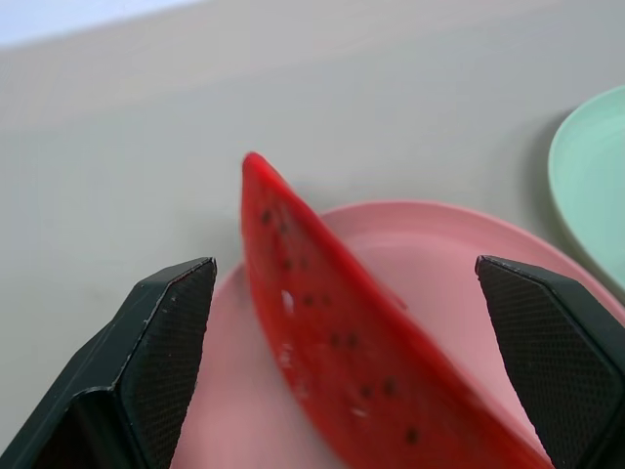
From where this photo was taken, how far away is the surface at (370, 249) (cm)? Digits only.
20.7

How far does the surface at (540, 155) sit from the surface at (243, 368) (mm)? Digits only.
216

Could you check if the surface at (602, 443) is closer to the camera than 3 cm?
No.

